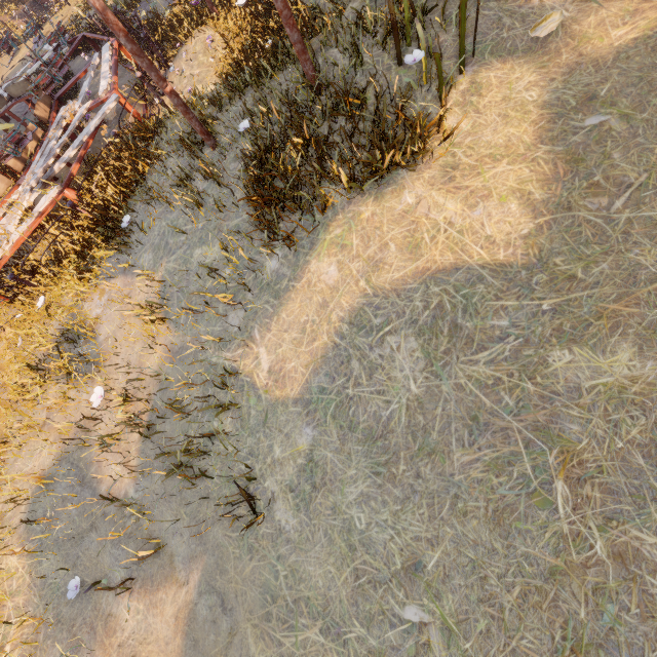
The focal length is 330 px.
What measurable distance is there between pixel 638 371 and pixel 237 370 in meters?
4.03

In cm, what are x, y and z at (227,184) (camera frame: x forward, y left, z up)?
(511, 157, 224)

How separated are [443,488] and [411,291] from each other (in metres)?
1.95

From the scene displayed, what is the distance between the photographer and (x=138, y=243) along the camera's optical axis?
6215mm

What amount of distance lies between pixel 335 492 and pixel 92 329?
5.24 m

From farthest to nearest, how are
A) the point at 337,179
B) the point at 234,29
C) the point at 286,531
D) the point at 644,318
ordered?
the point at 234,29
the point at 337,179
the point at 286,531
the point at 644,318

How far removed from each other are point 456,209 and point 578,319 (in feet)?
5.49

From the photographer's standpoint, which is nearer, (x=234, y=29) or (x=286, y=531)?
(x=286, y=531)

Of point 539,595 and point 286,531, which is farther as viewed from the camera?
point 286,531

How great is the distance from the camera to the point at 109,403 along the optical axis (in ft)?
18.1

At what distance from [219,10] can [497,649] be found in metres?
14.9

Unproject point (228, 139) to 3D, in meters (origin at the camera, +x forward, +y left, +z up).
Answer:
(5.55, 1.69, 3.20)

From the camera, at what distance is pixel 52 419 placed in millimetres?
5789

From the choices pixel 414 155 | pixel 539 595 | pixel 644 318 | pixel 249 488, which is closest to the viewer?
pixel 539 595

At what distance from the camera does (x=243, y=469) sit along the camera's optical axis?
3869 millimetres

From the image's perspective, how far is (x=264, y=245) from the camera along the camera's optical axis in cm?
446

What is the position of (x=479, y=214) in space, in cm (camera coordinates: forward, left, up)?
(356, -164, 124)

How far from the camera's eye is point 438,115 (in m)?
3.96

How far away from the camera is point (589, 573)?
7.52ft

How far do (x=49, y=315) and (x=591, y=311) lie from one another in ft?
29.2

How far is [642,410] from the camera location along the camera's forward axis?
8.13ft

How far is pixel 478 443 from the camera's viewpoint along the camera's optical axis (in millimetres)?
2855

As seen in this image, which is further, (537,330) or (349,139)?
(349,139)
